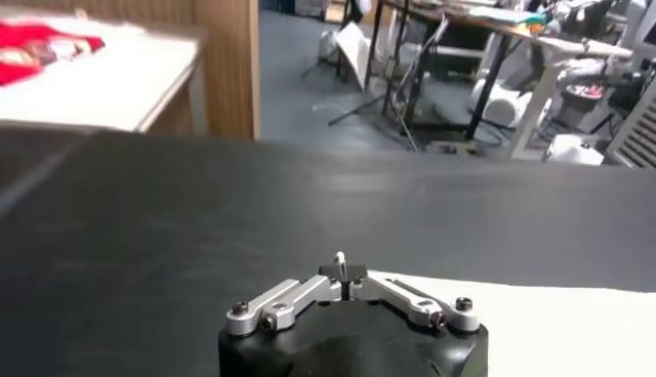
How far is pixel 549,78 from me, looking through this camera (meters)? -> 1.448 m
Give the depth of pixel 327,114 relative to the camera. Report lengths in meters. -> 2.471 m
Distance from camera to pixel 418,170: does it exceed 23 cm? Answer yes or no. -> Yes
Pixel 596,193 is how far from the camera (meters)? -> 0.391 m
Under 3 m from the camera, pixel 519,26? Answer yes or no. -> Yes
